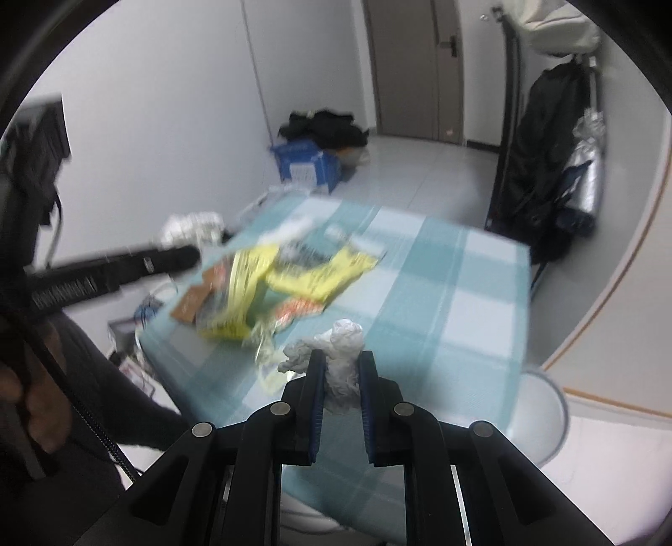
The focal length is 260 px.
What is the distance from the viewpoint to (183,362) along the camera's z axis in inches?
10.15

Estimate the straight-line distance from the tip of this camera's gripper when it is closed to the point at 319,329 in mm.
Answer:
144

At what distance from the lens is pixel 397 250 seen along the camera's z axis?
0.337 m

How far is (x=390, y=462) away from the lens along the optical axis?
0.208ft

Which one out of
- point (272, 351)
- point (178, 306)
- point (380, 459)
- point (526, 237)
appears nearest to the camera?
point (380, 459)

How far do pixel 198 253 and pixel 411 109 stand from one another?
2491mm

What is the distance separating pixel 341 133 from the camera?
1157 mm

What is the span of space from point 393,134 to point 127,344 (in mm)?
2578

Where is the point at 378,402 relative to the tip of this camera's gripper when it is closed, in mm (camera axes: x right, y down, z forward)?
(12, 2, -47)

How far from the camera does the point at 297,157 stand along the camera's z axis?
1.219 m

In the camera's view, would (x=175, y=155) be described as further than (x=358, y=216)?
Yes

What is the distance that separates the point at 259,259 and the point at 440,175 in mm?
1504

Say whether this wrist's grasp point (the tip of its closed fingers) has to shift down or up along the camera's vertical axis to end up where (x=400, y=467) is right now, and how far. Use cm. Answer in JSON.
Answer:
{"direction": "down", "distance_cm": 10.4}

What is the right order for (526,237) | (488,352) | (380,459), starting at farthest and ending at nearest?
(526,237), (488,352), (380,459)

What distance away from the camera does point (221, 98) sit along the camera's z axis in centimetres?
81.5

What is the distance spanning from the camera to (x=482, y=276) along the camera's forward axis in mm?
286

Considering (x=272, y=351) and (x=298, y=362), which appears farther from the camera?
(x=272, y=351)

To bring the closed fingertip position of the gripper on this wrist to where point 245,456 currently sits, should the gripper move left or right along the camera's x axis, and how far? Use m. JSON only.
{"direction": "left", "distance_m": 0.026}

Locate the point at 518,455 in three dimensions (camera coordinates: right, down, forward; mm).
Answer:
(50, 47, 49)

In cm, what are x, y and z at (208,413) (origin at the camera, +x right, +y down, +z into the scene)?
(-13.3, 12.4, 21.4)

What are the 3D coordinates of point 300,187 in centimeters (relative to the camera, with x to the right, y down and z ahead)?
(-20.4, -52.3, 123.4)

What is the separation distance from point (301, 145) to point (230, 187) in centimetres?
40.4

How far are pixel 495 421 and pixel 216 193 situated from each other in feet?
3.996

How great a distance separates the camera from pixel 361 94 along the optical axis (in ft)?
6.098

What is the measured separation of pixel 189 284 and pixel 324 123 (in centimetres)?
110.7

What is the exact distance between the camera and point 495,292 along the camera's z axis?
10.48 inches

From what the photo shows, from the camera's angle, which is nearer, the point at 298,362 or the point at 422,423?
the point at 422,423
